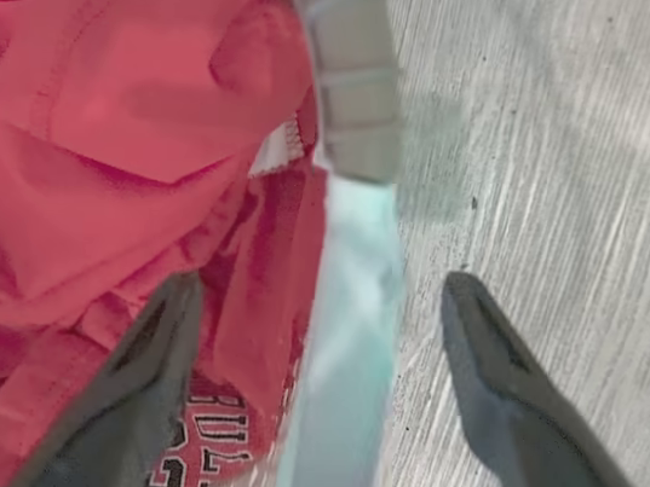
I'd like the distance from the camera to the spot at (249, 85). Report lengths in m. The camera is 0.139 meters from the spot at (249, 85).
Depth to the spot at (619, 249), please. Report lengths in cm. Its depth is about 22.2 centimeters.
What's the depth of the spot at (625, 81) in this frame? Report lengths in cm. About 20.4 centimeters from the camera.
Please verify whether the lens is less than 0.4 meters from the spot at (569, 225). Yes
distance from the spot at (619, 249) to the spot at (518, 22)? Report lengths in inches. Estimated: 3.6 inches.
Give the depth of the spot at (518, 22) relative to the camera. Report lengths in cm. Looks like 20.2 centimeters.
